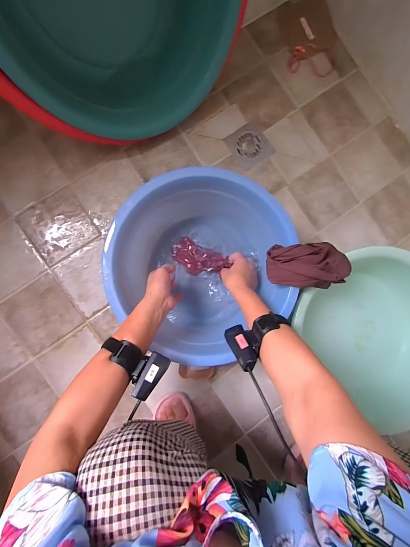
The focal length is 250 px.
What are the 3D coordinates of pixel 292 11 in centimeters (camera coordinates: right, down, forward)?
(23.0, -68.7, 65.1)

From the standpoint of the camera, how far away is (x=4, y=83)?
1.353 ft

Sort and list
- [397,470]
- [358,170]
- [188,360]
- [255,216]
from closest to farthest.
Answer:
[397,470]
[188,360]
[255,216]
[358,170]

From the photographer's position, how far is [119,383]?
0.350 metres

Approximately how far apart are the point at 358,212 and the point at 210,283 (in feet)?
1.441

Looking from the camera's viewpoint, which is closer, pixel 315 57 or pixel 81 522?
pixel 81 522

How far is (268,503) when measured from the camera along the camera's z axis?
29.0cm

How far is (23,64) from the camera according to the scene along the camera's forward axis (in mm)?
413

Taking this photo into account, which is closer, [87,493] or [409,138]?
[87,493]

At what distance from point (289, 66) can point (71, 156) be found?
608mm

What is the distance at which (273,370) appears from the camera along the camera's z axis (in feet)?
1.162

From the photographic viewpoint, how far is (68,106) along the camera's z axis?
498 millimetres

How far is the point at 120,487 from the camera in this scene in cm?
22.7

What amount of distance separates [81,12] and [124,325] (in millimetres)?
635

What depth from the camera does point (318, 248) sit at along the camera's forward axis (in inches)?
18.62

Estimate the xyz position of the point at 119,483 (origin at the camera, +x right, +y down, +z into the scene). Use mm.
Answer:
(-79, 194, 229)

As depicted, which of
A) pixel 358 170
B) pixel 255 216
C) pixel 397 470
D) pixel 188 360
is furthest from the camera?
pixel 358 170

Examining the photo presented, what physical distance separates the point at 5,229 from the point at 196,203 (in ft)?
1.475

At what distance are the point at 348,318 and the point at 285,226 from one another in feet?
1.128

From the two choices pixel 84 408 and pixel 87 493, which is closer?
pixel 87 493

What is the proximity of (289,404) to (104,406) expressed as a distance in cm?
24.1

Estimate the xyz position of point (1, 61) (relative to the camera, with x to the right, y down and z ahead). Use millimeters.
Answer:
(-320, -333, 390)

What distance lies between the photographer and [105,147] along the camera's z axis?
0.603 metres
